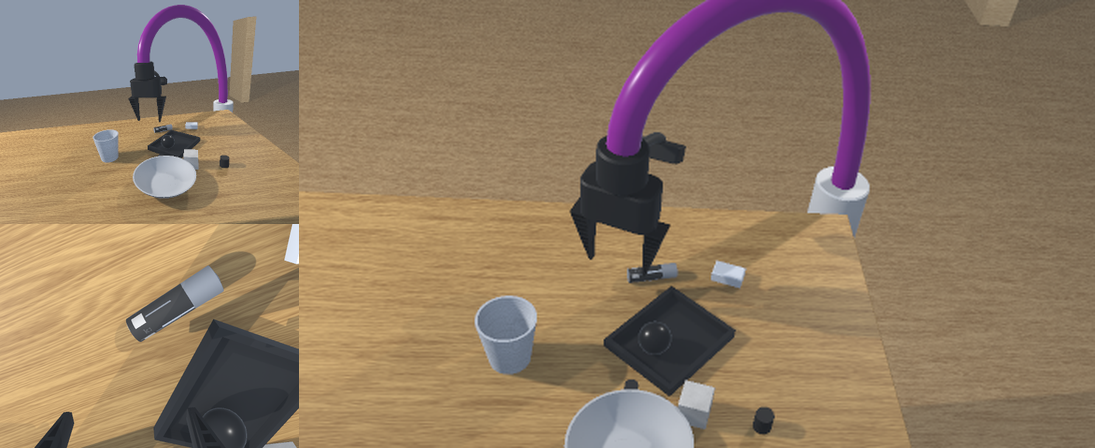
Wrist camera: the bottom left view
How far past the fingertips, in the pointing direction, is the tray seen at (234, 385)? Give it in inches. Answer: 2 inches or so.
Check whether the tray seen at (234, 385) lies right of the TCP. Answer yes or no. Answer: Yes.
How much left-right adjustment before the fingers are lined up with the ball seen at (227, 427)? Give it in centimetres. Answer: Just about 8 centimetres right.
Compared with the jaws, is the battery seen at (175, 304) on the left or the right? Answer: right
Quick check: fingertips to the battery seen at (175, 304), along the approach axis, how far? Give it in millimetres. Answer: About 42 millimetres along the axis.
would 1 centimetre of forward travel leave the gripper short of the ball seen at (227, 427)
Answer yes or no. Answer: Yes.
